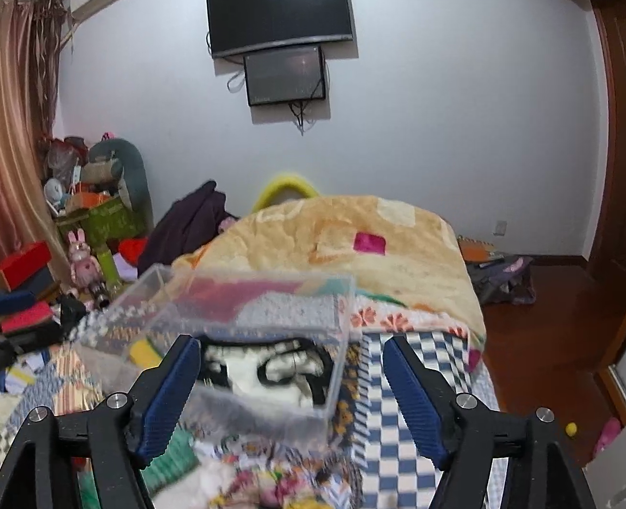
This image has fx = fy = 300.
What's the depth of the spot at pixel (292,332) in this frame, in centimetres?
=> The spot at pixel (292,332) sits about 33.8 centimetres away.
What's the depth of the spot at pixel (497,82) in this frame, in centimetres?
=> The spot at pixel (497,82) sits about 120.9 centimetres away.
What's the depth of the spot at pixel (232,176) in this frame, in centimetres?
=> The spot at pixel (232,176) sits about 163.8 centimetres away.
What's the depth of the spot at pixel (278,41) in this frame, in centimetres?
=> The spot at pixel (278,41) sits about 120.7 centimetres away.
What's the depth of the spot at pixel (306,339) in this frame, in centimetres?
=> The spot at pixel (306,339) sits about 26.7 centimetres away.
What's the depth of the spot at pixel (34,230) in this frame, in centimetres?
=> The spot at pixel (34,230) sits about 122.6 centimetres away.
